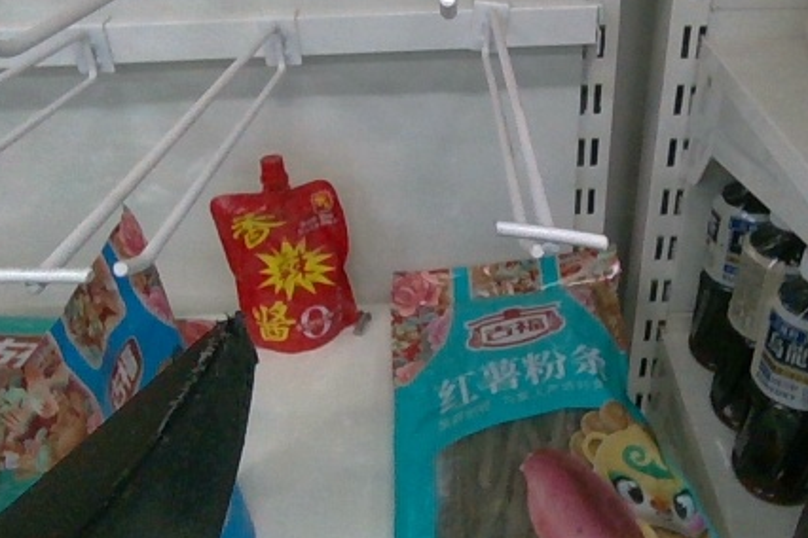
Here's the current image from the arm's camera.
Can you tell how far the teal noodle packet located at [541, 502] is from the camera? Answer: Around 45.1 cm.
